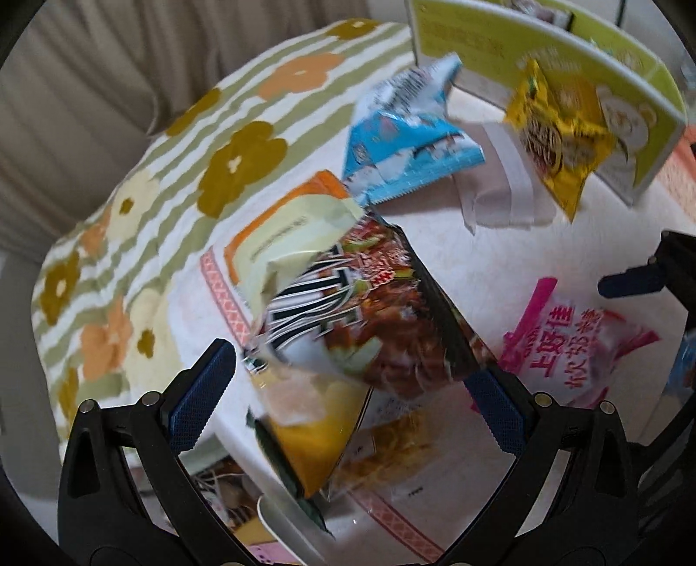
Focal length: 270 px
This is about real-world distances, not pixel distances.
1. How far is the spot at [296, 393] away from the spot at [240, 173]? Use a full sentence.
The straight-line distance between the spot at [296, 393] and the spot at [240, 173] is 56.5 centimetres.
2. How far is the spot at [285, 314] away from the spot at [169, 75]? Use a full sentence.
The straight-line distance between the spot at [285, 314] and the spot at [169, 75] is 123.7 centimetres.
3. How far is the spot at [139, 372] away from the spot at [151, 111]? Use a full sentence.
The straight-line distance between the spot at [139, 372] and the spot at [151, 111] is 103.5 centimetres.
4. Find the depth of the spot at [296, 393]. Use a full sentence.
The estimated depth of the spot at [296, 393] from the camera is 9.7 centimetres.
